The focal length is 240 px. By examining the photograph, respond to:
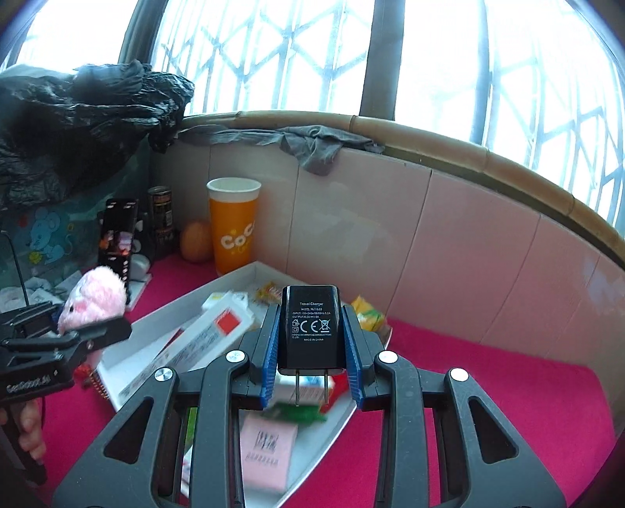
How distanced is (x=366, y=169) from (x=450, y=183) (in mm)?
123

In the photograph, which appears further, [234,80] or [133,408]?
[234,80]

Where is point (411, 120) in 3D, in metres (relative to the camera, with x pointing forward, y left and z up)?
(0.448, -0.230, 0.306)

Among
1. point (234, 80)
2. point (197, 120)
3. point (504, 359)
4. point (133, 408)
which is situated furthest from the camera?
point (234, 80)

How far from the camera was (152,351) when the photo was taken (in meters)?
0.245

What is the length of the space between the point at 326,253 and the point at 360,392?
0.332 meters

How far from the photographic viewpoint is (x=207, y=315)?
0.205 metres

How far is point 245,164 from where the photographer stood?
0.393 metres

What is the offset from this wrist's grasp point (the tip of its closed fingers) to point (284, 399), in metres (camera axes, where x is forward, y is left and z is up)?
(0.046, 0.022, -0.083)

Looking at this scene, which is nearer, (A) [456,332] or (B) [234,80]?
(A) [456,332]

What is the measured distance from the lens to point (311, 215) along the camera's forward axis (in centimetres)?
38.3

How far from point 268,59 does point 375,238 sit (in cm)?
57.8

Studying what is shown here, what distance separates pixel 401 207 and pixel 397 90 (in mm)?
241

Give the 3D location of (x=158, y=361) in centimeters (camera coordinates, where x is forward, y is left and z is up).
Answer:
(17.8, 14.1, -9.9)

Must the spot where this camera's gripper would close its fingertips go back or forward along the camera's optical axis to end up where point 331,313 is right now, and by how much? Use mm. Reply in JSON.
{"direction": "back", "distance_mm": 22}

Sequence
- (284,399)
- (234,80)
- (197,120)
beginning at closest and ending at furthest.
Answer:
1. (284,399)
2. (197,120)
3. (234,80)

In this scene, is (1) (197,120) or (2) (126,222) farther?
(1) (197,120)

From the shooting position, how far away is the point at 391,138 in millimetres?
317

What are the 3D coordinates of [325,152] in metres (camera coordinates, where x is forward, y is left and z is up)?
(0.320, -0.022, 0.146)

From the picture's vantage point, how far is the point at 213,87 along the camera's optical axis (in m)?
0.601

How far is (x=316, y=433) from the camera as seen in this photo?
200 millimetres

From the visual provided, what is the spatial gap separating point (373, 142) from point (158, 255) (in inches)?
17.57

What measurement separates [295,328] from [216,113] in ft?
1.555

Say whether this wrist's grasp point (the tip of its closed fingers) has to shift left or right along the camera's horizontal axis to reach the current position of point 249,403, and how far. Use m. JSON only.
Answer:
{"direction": "left", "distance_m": 0.020}

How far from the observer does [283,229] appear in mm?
412

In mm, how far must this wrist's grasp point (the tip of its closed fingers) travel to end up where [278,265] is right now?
320

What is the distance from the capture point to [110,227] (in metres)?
0.292
